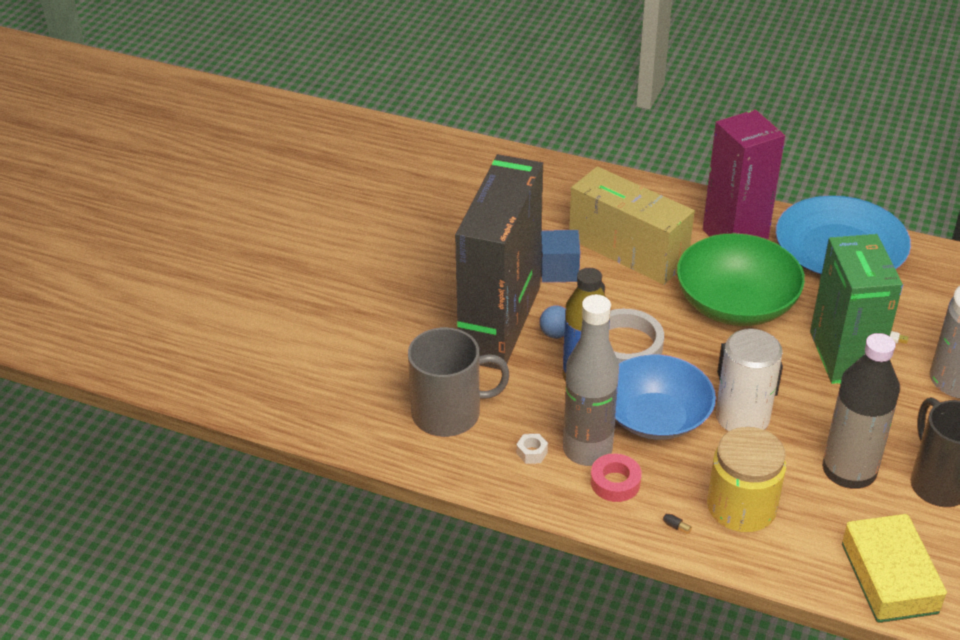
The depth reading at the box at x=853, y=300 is 5.6 ft.
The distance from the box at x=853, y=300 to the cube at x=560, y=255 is 1.3 ft.
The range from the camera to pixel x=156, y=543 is 9.1 ft.
